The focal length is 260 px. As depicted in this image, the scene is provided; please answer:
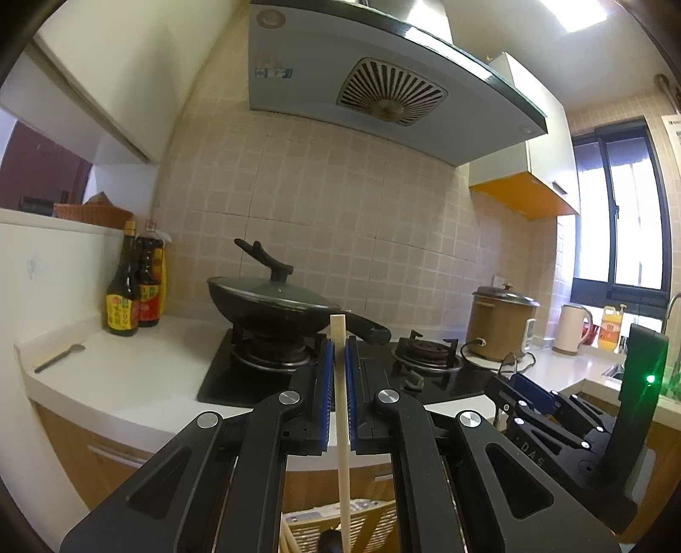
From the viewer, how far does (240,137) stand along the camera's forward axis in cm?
75.6

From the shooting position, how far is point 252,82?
1.938 ft

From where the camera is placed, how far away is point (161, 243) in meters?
0.597

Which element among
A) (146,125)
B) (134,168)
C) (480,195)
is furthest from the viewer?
(480,195)

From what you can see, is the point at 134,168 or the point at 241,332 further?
the point at 134,168

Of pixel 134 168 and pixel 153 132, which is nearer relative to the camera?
pixel 153 132

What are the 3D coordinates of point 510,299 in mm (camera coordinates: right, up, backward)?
(565, -59, -735)

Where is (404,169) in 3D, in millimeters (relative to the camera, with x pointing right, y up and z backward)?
(250, 438, -932)

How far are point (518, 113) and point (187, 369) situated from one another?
104.6 cm

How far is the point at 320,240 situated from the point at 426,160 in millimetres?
563

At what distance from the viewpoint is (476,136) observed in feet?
2.386

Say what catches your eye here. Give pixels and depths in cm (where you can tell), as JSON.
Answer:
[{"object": "small utensil", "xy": [57, 358]}, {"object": "woven basket", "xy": [365, 523]}, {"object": "pale wooden chopstick", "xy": [342, 425], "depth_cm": 12.1}]

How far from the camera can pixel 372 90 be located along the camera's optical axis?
633 mm

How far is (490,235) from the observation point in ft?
3.560

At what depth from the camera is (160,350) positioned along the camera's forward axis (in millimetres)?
458

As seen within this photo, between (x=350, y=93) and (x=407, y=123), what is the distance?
0.254 metres

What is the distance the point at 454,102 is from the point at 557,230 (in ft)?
3.009

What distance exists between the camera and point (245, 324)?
0.488 meters
